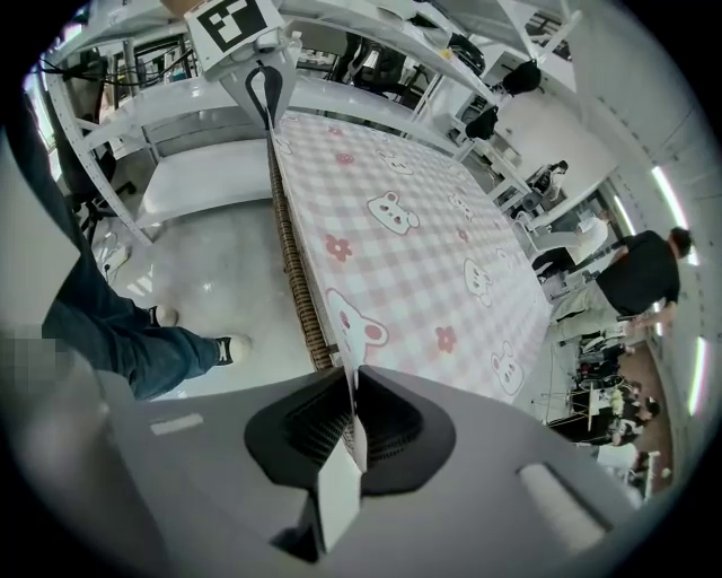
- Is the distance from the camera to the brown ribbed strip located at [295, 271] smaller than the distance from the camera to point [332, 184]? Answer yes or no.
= yes
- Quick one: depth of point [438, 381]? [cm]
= 16.5
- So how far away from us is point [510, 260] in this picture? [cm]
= 35.5
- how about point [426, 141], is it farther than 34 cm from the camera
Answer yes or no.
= yes
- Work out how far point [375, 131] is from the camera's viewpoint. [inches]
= 14.3
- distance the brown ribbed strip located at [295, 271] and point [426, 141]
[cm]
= 113.1
